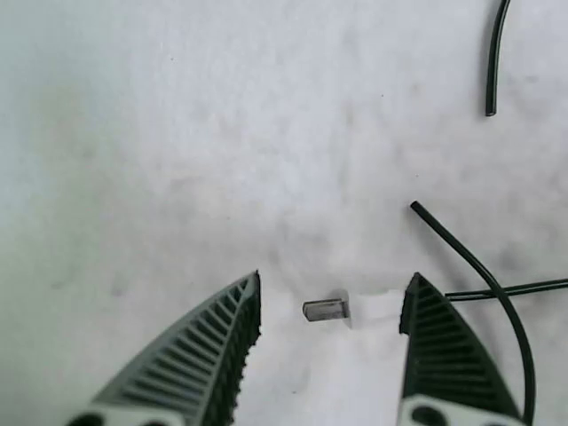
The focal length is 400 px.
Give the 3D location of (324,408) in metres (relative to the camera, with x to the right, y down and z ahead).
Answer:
(0.016, 0.076, 0.158)

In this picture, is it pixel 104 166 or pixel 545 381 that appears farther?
pixel 104 166

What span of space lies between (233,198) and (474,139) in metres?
0.100

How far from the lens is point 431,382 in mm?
83

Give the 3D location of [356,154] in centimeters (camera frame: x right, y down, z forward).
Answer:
(3.0, -2.4, 16.5)

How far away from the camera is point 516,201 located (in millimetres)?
158

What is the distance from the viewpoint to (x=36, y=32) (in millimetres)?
183

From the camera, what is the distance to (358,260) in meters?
0.161

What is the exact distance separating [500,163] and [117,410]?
0.508ft

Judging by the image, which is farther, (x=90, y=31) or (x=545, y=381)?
(x=90, y=31)

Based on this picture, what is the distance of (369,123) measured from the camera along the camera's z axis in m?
0.166

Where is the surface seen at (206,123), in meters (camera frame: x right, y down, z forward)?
(-0.034, -0.039, 0.172)

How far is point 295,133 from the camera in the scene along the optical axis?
0.552ft

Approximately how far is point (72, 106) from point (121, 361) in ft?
0.371

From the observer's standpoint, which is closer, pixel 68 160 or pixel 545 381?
pixel 545 381

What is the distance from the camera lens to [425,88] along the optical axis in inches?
6.49

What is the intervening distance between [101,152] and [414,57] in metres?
0.139

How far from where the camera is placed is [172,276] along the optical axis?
168mm

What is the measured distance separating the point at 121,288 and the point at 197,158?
64mm

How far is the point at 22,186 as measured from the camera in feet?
0.584

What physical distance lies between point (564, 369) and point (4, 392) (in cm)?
22.8
